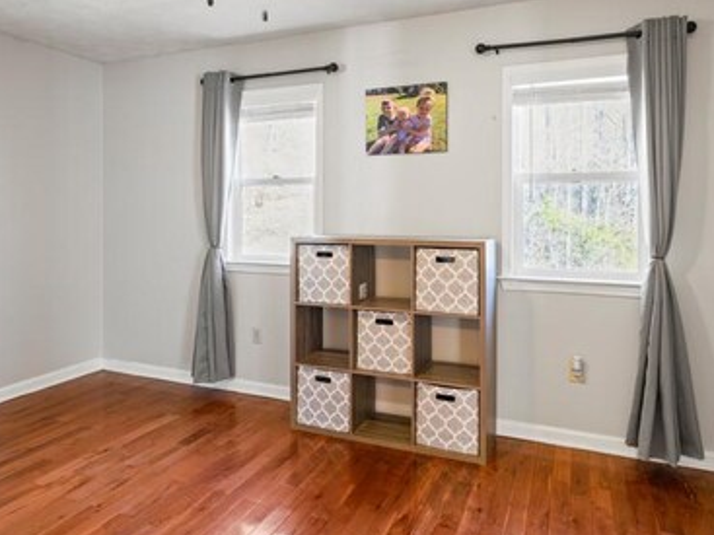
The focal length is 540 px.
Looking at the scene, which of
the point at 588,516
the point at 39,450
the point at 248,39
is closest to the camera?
the point at 588,516

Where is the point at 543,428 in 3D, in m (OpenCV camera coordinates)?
(1.09, 0.93, 3.24)

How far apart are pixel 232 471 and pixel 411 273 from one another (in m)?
1.44

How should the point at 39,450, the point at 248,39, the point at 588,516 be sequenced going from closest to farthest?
the point at 588,516
the point at 39,450
the point at 248,39

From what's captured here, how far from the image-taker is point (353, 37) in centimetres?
353

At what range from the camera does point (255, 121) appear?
12.9 feet

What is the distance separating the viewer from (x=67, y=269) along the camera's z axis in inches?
168

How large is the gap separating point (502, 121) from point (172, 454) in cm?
268

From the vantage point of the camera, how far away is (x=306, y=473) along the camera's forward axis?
2887 mm

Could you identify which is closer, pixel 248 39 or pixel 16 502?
pixel 16 502

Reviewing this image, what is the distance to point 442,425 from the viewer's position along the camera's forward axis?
3102 mm

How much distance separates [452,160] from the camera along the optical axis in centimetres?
334

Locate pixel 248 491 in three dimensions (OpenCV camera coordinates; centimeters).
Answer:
(-52, 107, 270)

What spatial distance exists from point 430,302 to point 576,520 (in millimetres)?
1239

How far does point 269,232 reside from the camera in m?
3.99

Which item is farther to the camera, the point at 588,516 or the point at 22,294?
the point at 22,294

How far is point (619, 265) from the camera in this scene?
121 inches

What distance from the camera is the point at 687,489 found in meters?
2.72

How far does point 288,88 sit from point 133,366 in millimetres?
2574

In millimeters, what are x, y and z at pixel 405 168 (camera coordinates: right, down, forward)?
(314, -650, 3460)

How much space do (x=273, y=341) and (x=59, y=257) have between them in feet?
5.99

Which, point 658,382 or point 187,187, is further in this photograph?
point 187,187

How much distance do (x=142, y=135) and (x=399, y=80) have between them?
7.13 ft
